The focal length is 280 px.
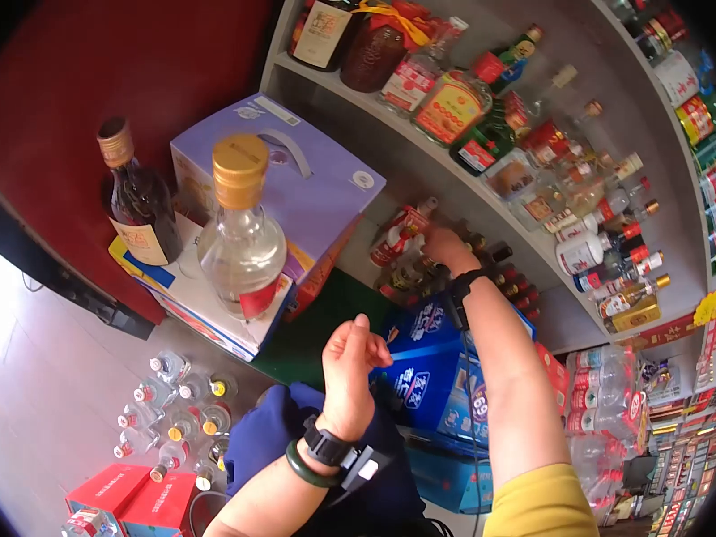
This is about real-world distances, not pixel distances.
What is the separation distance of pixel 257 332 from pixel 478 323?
11.22 inches

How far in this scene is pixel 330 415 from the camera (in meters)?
0.262

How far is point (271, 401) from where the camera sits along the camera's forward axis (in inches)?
13.19

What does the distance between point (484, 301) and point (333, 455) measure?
0.853 ft

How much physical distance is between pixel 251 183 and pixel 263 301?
0.169 m

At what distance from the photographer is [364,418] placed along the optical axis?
27.3cm

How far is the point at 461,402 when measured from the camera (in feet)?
1.341

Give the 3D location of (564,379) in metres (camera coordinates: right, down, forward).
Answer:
(0.530, 0.275, 0.512)

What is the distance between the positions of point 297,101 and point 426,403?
735 millimetres

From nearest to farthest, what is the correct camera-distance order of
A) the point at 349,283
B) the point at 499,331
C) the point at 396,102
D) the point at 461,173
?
the point at 499,331
the point at 396,102
the point at 461,173
the point at 349,283

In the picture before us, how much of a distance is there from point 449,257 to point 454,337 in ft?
0.463

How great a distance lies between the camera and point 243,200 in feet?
0.439

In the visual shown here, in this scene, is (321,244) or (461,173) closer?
(321,244)

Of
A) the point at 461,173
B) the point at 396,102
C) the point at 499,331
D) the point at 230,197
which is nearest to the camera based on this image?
the point at 230,197

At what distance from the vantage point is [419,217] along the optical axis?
0.739 m

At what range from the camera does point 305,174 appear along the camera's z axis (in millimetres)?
331

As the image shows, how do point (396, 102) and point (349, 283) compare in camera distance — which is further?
point (349, 283)

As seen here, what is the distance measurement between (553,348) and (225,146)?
3.223 ft

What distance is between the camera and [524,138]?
0.421 meters

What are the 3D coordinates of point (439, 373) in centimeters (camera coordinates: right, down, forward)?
(13.9, 17.7, 42.8)

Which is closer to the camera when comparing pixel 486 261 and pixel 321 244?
pixel 321 244

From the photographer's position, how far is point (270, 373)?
0.688 meters

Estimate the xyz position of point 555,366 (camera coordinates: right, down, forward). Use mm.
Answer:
(485, 232, 513)
